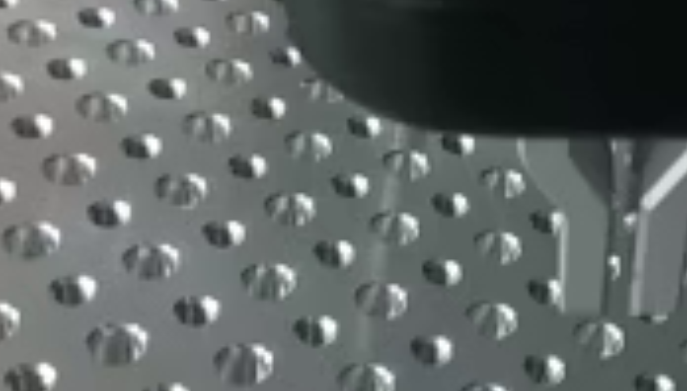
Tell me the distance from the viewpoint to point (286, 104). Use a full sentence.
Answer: In camera coordinates, point (286, 104) has a depth of 256 millimetres.
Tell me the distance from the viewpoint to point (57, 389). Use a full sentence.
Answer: In camera coordinates, point (57, 389) has a depth of 192 millimetres.
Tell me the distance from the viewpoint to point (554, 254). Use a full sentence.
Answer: In camera coordinates, point (554, 254) has a depth of 228 millimetres.
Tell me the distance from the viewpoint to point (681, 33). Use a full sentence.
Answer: In camera coordinates, point (681, 33) has a depth of 83 millimetres.
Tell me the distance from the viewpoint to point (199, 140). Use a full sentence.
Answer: In camera coordinates, point (199, 140) has a depth of 243 millimetres.
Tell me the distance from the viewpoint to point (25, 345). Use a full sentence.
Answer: In camera coordinates, point (25, 345) has a depth of 199 millimetres.
